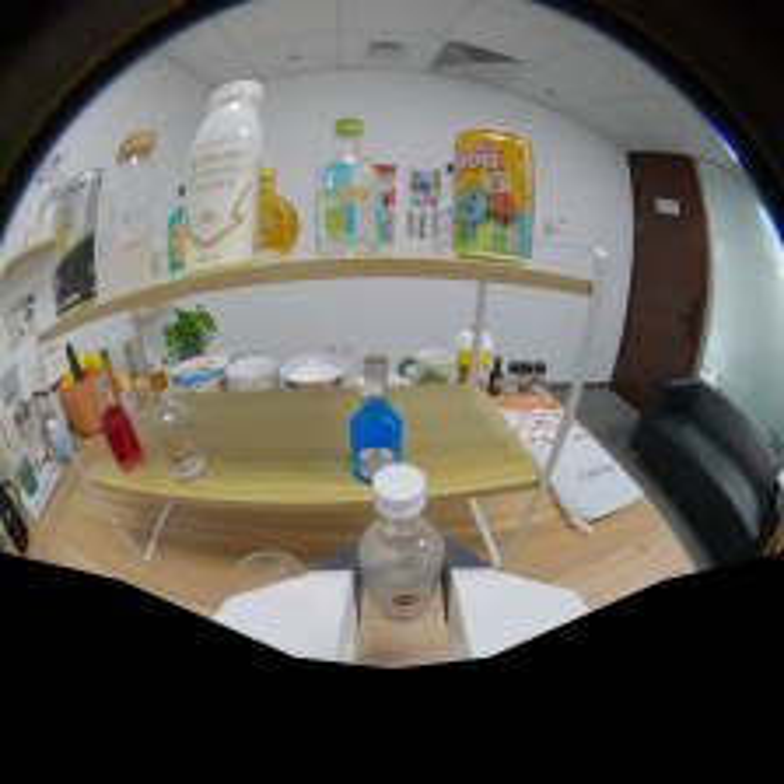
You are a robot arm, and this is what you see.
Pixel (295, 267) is 32.5 centimeters above the table.
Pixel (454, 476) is 16.0 centimeters above the table.
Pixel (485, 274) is 32.3 centimeters above the table.
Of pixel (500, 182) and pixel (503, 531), pixel (503, 531) is lower.
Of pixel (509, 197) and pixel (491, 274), pixel (509, 197) is higher.
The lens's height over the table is 33.6 centimeters.
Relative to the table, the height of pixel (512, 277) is 32.3 centimeters.
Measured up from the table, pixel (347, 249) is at 33.2 centimeters.
